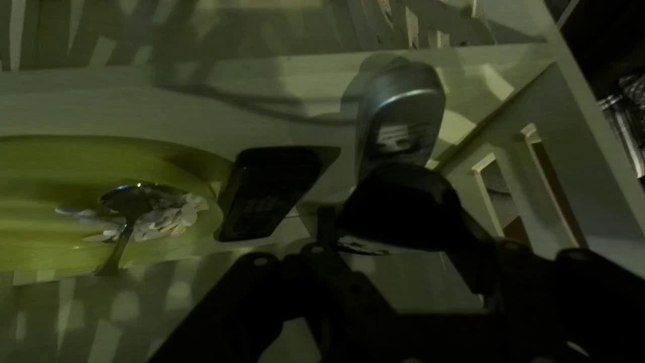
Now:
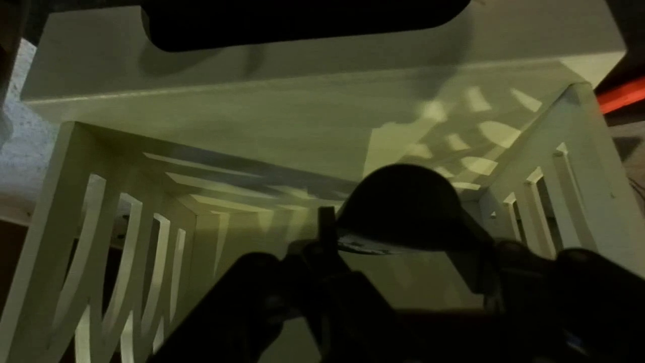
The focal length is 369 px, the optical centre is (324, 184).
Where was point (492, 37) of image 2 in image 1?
out of view
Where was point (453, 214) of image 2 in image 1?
on the gripper
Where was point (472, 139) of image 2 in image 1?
out of view
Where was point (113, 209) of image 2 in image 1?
out of view
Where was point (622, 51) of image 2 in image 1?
out of view
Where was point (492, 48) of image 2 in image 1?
out of view
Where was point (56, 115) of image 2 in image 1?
out of view
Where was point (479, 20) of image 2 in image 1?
out of view
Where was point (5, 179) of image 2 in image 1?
out of view
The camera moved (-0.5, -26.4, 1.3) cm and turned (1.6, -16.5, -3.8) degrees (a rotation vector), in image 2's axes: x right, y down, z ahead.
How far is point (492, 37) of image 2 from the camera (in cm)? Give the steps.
Match in image 1: out of view, so can't triangulate
Estimated depth ~ 25.0 cm
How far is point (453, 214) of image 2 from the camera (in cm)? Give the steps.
Match in image 1: it moves with the camera, so can't triangulate
Estimated depth ~ 15.8 cm
